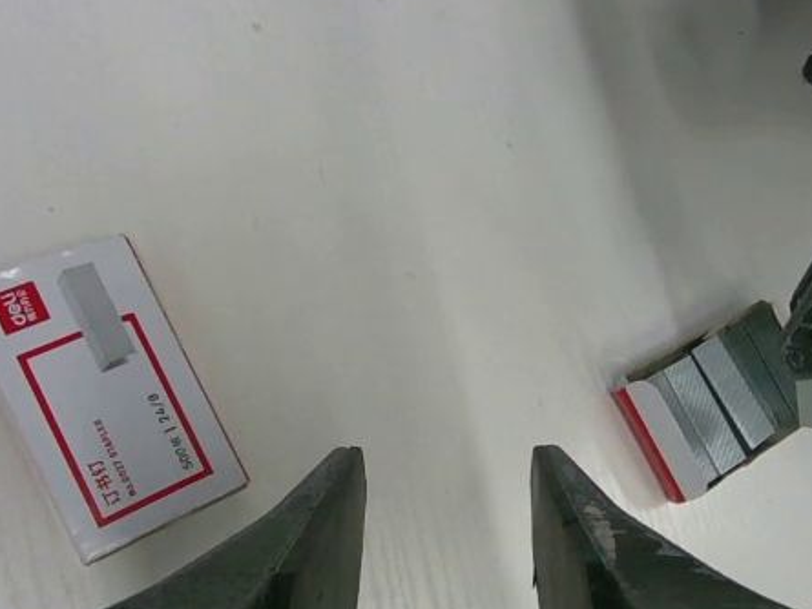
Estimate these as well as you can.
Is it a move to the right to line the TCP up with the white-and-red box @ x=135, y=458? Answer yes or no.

no

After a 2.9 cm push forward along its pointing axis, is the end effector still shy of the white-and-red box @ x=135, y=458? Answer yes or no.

no

